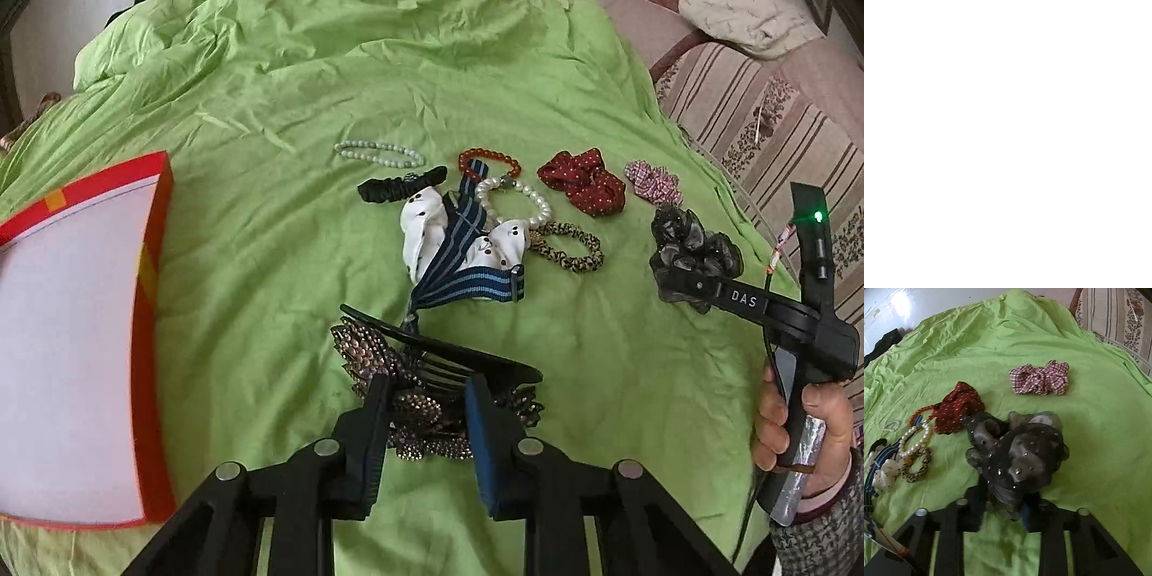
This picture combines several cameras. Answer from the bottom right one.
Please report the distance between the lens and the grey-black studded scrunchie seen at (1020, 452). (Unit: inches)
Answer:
3.0 in
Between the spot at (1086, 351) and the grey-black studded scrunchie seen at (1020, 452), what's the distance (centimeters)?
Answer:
30.5 cm
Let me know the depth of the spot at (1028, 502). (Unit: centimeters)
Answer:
7.7 cm
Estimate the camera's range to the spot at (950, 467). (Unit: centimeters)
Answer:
14.3 cm
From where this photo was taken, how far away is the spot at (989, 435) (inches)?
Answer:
3.7 in
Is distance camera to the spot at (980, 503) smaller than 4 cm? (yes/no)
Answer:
no
